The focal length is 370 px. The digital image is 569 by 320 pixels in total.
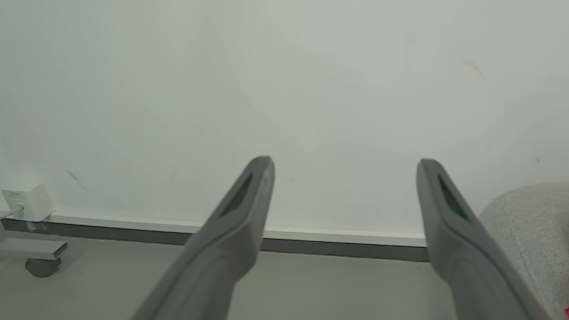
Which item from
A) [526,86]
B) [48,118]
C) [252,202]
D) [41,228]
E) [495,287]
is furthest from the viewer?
[41,228]

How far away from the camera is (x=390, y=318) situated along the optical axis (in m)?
0.670

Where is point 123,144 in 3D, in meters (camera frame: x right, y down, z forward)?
(-0.353, -0.035, 0.871)

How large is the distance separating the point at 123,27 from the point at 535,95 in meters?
0.772

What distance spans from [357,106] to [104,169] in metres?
0.619

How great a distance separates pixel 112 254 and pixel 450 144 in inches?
32.89

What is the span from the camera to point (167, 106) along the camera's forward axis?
79.0 cm

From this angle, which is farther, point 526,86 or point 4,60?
point 4,60

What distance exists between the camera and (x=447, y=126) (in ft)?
2.059

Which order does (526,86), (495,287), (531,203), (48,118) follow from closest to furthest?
(495,287) → (531,203) → (526,86) → (48,118)

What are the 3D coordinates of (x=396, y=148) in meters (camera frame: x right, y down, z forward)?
(0.213, -0.022, 0.679)

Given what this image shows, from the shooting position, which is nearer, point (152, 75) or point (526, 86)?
point (526, 86)

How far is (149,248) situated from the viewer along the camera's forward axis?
967 mm

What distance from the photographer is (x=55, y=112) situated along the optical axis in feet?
2.909

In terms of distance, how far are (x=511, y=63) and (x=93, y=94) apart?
82.9cm

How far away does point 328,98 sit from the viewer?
676mm

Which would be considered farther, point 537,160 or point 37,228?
point 37,228

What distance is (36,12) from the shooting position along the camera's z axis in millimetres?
785

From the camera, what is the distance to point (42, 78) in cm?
85.4

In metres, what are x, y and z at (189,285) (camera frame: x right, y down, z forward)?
(-0.018, 0.024, 0.073)

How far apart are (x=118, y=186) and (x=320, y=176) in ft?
1.624

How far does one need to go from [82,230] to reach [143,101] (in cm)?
43.0

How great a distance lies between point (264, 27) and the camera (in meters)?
0.654
